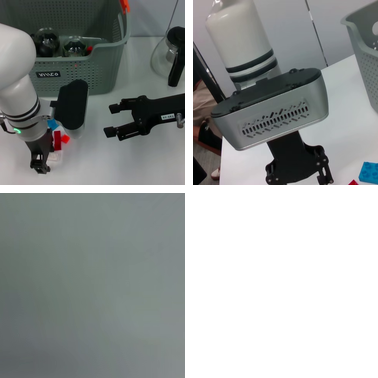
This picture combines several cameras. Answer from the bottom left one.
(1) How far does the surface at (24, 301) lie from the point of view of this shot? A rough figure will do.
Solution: 19 cm
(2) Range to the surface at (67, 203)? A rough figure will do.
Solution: 20 cm
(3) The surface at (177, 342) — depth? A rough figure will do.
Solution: 20 cm
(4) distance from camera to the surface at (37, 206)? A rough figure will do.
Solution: 20 cm
